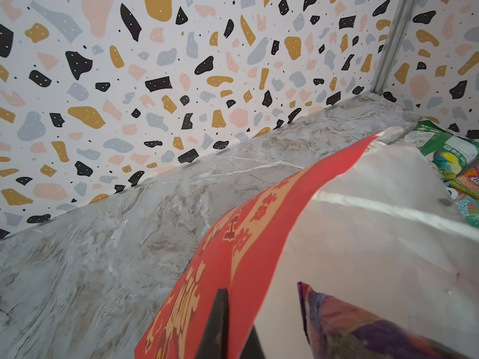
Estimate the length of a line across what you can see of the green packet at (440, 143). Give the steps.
Real size ≈ 13.9 cm
Edge pixels: (417, 123), (466, 165)
Apparent size = √((466 − 417)² + (165 − 123)²) = 65 px
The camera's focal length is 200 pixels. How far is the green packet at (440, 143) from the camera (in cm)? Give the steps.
Distance from the camera = focal length × real size / apparent size = 200 × 13.9 / 65 = 42.8 cm
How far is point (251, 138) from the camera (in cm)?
63.1
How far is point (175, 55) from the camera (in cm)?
42.4
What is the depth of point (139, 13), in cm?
36.5
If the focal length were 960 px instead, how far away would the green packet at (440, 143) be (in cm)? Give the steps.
Distance from the camera = focal length × real size / apparent size = 960 × 13.9 / 65 = 205.3 cm
